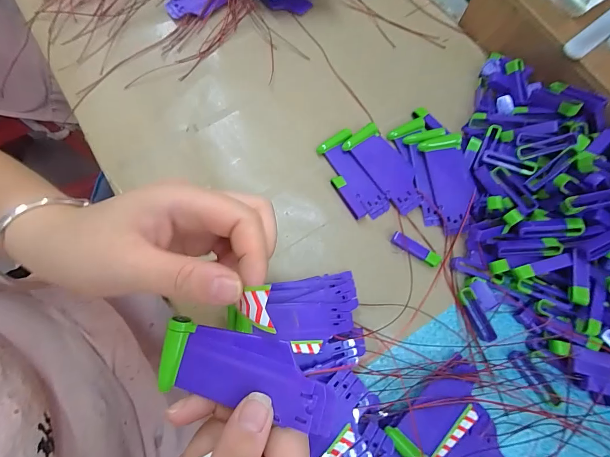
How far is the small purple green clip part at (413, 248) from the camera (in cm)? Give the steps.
Endpoints: (392, 235), (440, 263)
True span ≈ 5.0 cm
Apparent span = sqrt((440 - 392)^2 + (263 - 235)^2) = 56 px
Focal length ≈ 330 px
Distance = focal length * true span / apparent span = 330 * 5.0 / 56 = 29.5 cm
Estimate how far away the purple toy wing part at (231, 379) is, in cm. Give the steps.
Endpoints: (162, 349), (331, 397)
True span ≈ 8.5 cm
Apparent span = sqrt((331 - 162)^2 + (397 - 349)^2) = 176 px
Distance = focal length * true span / apparent span = 330 * 8.5 / 176 = 15.9 cm
